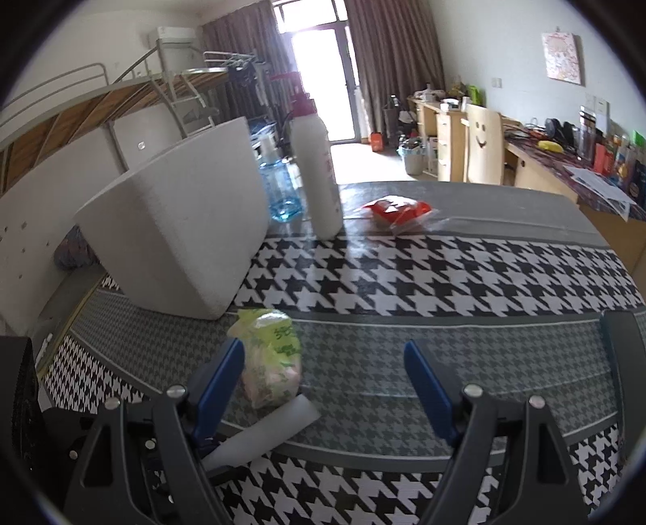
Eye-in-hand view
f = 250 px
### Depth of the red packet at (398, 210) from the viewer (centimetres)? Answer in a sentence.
The red packet at (398, 210) has a depth from the camera of 24.2cm.

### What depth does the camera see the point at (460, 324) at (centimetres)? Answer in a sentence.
Relative to the camera, the point at (460, 324) sits at a depth of 15.1cm.

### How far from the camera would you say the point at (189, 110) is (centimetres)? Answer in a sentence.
In camera coordinates, the point at (189, 110) has a depth of 139.8cm.

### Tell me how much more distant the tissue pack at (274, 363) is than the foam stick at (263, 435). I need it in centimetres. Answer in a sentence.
Along the optical axis, the tissue pack at (274, 363) lies beyond the foam stick at (263, 435) by 3.3cm.

